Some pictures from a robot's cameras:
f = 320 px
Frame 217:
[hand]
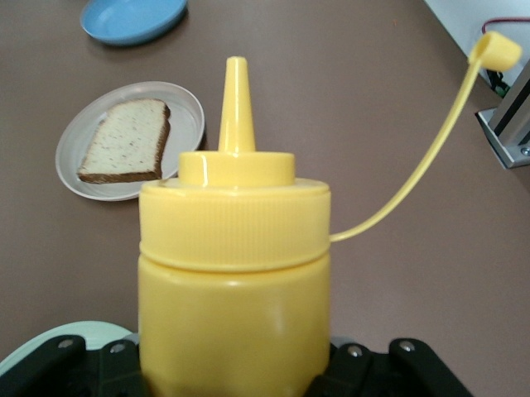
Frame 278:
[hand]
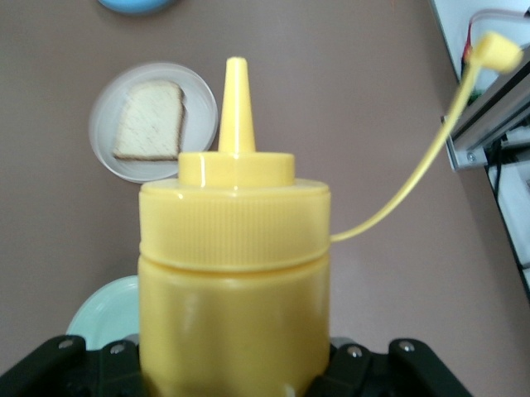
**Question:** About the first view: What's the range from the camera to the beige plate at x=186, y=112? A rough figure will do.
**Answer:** 43 cm

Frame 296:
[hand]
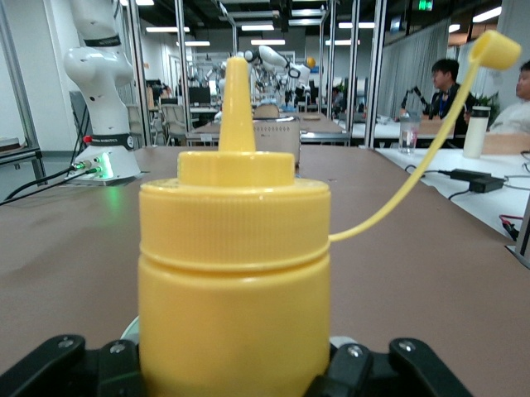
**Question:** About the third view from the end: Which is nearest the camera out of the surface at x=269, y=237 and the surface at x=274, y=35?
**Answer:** the surface at x=269, y=237

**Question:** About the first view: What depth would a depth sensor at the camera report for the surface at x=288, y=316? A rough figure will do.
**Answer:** 8 cm

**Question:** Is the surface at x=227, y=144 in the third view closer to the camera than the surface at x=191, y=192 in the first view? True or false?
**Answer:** false

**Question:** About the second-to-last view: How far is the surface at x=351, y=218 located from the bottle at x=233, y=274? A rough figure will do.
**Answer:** 39 cm

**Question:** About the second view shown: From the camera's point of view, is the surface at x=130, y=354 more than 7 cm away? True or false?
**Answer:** true

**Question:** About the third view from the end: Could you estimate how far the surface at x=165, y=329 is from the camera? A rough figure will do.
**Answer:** 8 cm

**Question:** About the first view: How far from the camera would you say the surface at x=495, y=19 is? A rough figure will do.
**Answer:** 47 cm

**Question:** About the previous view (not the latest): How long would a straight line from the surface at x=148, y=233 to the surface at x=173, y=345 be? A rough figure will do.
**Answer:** 3 cm

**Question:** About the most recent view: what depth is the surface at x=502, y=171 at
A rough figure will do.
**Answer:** 114 cm

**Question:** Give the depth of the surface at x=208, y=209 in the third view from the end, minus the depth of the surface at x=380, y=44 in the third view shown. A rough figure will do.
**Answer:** -143 cm

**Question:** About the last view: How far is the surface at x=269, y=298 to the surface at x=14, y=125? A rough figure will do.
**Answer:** 217 cm

